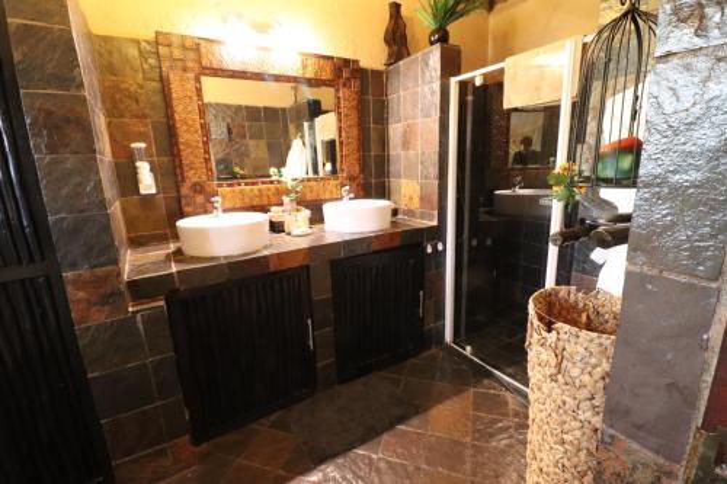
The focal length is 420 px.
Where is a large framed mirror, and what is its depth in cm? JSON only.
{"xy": [259, 122], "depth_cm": 208.3}
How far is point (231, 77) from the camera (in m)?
1.98
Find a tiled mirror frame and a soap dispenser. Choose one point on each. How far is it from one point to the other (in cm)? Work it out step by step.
Tiled mirror frame: pixel (250, 67), depth ≈ 199.9 cm
Soap dispenser: pixel (143, 169), depth ≈ 179.8 cm
Offset in the image plane ≈ 66.2 cm
Depth offset = 199.9 - 179.8 = 20.1 cm
Straight-line distance = sqrt(offset in the image plane^2 + depth offset^2) = sqrt(66.2^2 + 20.1^2) = 69.2 cm
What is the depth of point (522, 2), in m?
2.36
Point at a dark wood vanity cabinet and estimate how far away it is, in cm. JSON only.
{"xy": [243, 349], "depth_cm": 174.2}
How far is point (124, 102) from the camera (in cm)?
177.5
